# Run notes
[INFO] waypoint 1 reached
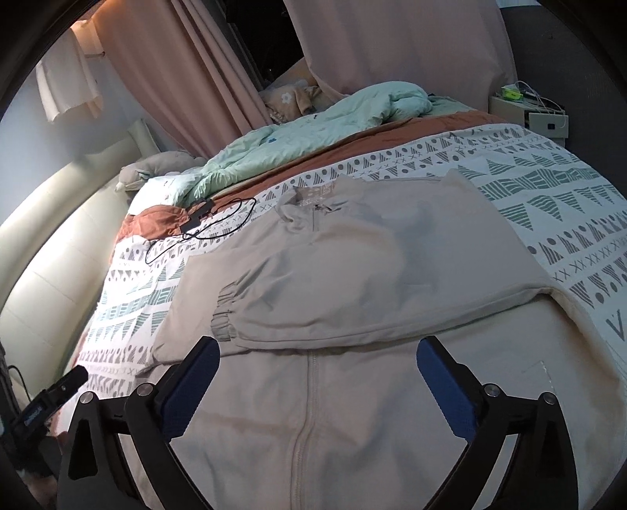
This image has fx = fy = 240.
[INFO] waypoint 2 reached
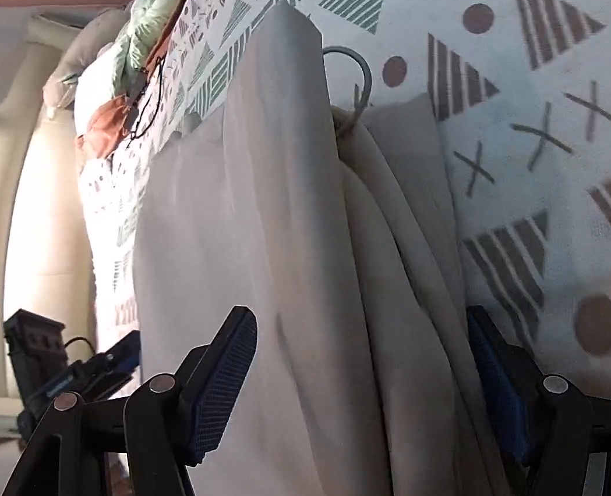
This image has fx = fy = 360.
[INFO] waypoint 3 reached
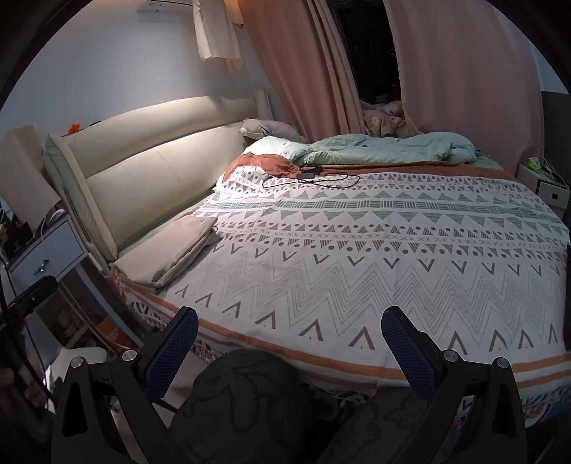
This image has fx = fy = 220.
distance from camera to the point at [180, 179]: 1082mm
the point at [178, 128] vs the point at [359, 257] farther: the point at [178, 128]
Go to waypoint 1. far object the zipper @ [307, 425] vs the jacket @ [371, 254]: the jacket
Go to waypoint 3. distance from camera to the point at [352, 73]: 1283mm
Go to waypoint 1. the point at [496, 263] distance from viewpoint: 245mm
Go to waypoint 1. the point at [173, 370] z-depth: 77mm
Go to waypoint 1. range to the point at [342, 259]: 349mm
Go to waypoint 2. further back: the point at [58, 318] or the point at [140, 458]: the point at [58, 318]
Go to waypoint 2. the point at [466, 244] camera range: 98mm
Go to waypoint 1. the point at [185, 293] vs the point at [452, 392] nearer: the point at [452, 392]
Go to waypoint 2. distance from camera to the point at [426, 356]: 84mm
